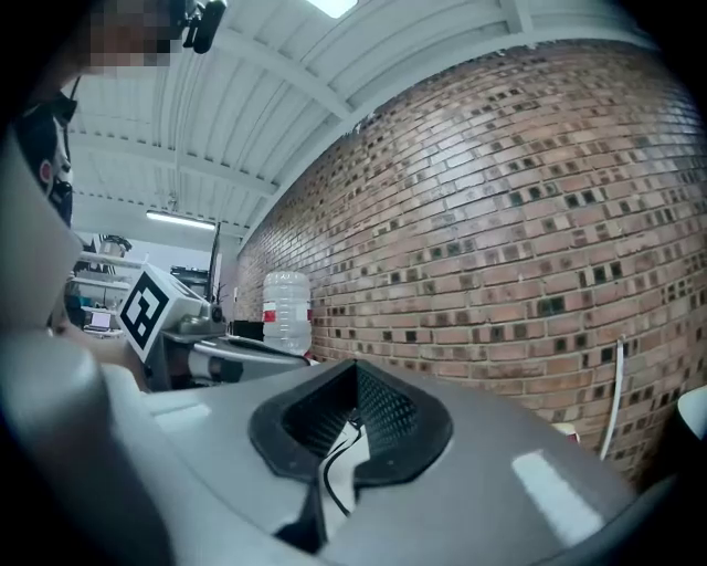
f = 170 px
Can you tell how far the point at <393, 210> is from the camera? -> roughly 71.8 cm
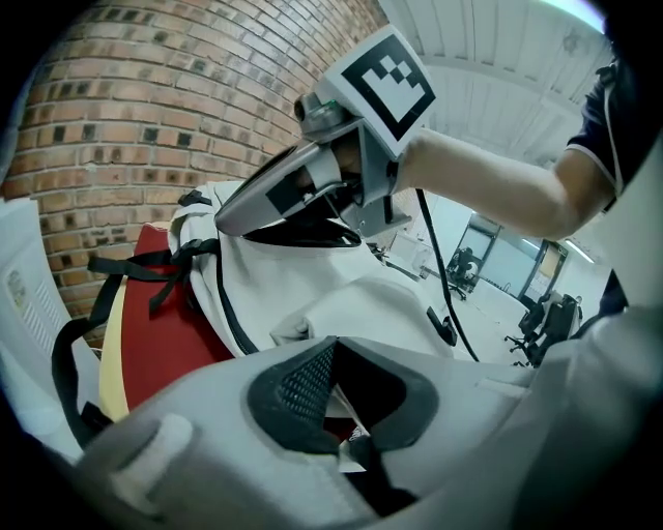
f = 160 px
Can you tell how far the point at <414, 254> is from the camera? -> roughly 336.8 cm
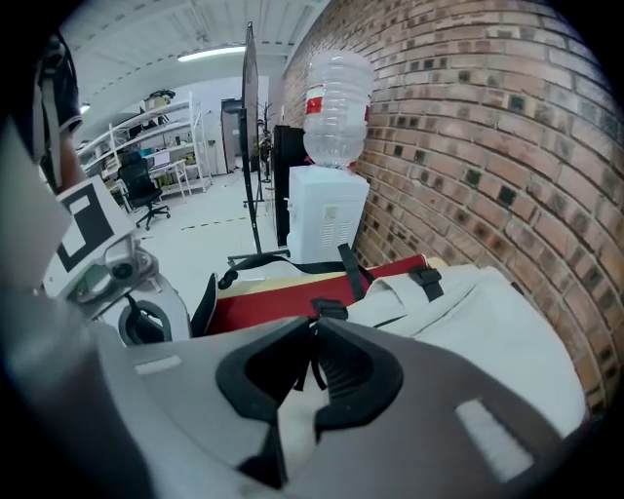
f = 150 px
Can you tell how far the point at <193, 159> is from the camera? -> roughly 218.6 cm
